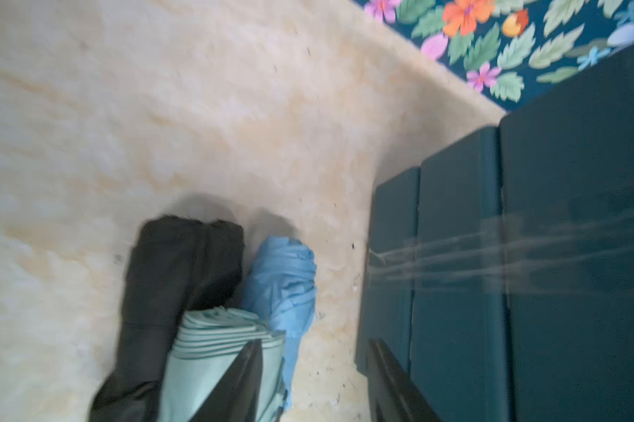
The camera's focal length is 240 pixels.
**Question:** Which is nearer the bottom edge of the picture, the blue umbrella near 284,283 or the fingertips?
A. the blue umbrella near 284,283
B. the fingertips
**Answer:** B

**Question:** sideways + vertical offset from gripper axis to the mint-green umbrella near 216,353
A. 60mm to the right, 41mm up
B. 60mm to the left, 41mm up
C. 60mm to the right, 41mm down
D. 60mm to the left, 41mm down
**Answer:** D

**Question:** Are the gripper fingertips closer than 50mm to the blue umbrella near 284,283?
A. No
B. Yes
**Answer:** A

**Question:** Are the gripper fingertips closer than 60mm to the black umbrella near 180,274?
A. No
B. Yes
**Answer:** A

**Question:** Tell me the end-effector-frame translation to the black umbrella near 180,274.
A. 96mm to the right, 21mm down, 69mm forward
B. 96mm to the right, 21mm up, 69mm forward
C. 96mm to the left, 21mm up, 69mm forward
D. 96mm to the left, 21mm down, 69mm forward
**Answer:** D

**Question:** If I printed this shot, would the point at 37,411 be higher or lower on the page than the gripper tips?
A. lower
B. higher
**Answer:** A

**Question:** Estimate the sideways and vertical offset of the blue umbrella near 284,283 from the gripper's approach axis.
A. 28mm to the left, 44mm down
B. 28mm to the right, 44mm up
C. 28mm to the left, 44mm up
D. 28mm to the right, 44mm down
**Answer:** A

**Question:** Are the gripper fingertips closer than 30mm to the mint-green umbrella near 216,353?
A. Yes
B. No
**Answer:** B

